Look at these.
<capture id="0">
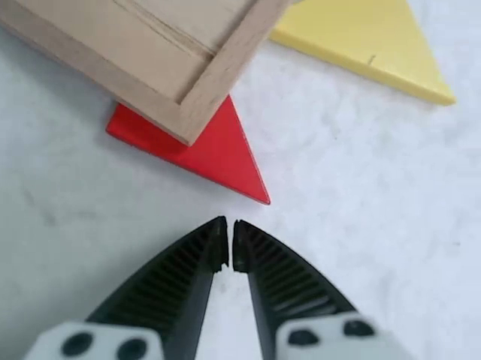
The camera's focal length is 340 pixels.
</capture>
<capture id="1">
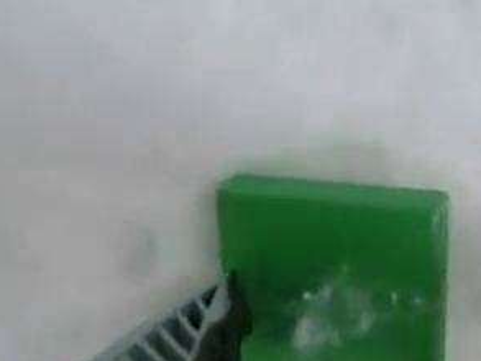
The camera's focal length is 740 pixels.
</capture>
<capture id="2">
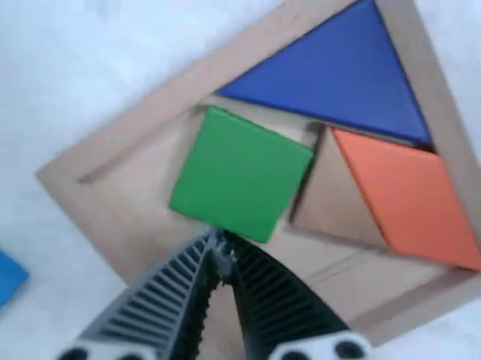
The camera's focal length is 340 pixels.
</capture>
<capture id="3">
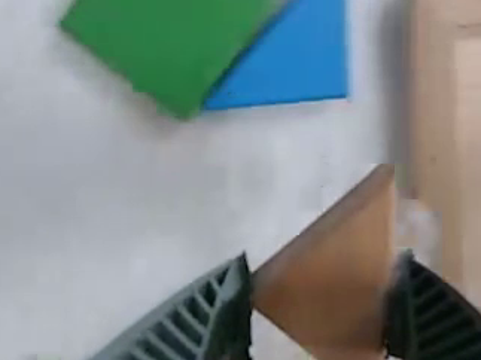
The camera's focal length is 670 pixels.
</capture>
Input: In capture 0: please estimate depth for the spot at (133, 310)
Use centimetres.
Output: Roughly 8.4 cm.
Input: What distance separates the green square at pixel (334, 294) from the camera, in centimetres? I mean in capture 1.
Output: 11.6 cm, roughly.
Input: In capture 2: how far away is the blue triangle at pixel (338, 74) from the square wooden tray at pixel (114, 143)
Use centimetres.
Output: Roughly 7.2 cm.
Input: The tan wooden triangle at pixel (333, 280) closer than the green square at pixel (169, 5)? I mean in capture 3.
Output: yep
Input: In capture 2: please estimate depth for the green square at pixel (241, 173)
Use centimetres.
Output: The camera is 10.8 cm from the green square at pixel (241, 173).
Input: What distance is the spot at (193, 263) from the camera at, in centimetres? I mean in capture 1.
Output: Looks like 12.5 cm.
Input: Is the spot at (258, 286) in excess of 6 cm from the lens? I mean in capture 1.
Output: yep
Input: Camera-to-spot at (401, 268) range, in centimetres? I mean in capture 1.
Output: That's 11.1 cm.
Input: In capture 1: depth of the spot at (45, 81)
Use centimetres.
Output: 11.7 cm, roughly.
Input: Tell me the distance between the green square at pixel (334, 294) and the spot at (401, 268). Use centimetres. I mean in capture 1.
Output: Around 1.2 cm.
